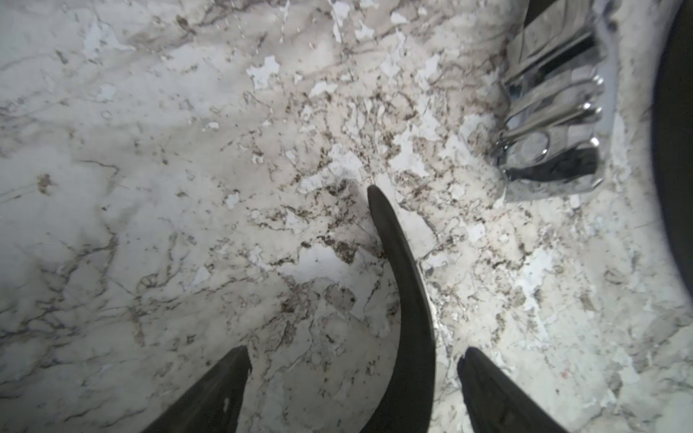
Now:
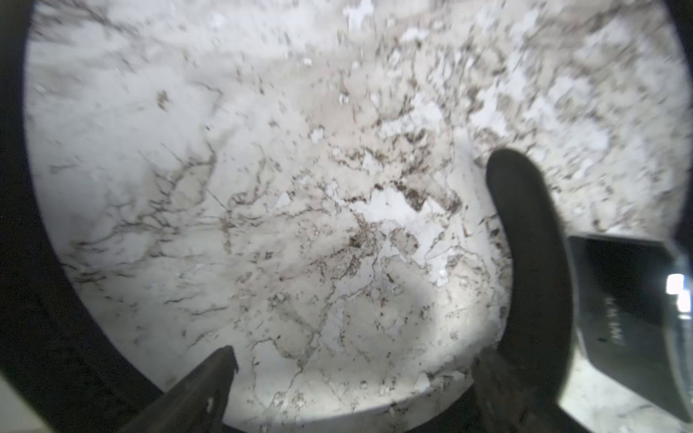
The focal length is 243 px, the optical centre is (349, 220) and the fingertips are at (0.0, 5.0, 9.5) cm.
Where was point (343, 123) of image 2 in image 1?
[260, 184]
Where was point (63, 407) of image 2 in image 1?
out of view
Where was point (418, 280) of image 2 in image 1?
[360, 335]
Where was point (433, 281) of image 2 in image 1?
[376, 334]
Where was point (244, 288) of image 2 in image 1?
[165, 382]
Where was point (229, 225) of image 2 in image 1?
[139, 314]
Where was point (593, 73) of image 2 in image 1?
[496, 108]
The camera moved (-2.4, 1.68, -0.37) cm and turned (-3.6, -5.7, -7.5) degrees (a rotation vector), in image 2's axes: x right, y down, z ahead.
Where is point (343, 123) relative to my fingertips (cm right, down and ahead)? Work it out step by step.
In image 1: (260, 184)
Lens distortion: small
Without the rotation = (260, 184) rotated by (3.6, 5.7, 7.5) degrees = (292, 160)
Parallax in x = 292 − 343 = -51 px
Pixels from centre = 292 − 349 = -57 px
Depth = (focal length × move right − pixels from centre × move ahead) / parallax = (243 × (-2.4) − (-57) × (-0.37)) / (-51) = (-583.2 − 21.09) / (-51) = -604.29 / (-51) = 11.8 cm
Right of the camera ≈ -0.3 cm
Down from the camera ≈ -4.4 cm
From the fingertips = (right, down, depth) − fingertips = (-0.3, -4.4, 11.8) − (0.0, 5.0, 9.5) = (-0.3, -9.4, 2.3) cm
Would the fingertips close on that exact spot? no
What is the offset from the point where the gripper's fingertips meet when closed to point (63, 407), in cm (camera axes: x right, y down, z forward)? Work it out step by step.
In image 1: out of view, so can't triangulate
Depth ≈ 10.6 cm
Right of the camera ≈ -12.6 cm
Down from the camera ≈ 7.6 cm
From the fingertips = (right, down, depth) − fingertips = (-12.6, 7.6, 10.6) − (0.0, 5.0, 9.5) = (-12.6, 2.6, 1.1) cm
Would the fingertips close on that exact spot? no
